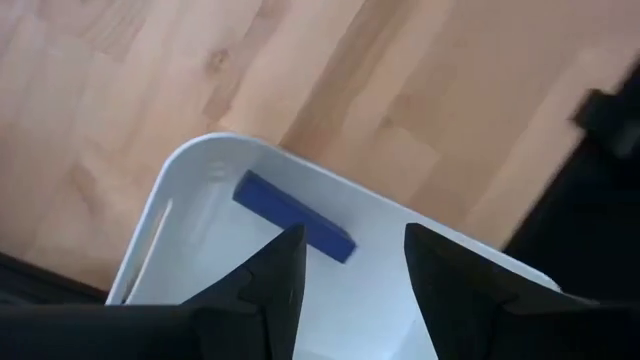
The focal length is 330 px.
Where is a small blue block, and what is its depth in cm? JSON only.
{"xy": [258, 195], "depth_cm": 18.6}
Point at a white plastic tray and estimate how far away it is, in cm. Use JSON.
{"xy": [198, 234], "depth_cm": 20.0}
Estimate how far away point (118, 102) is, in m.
0.175
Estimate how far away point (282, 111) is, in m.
0.191
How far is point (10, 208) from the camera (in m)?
0.178
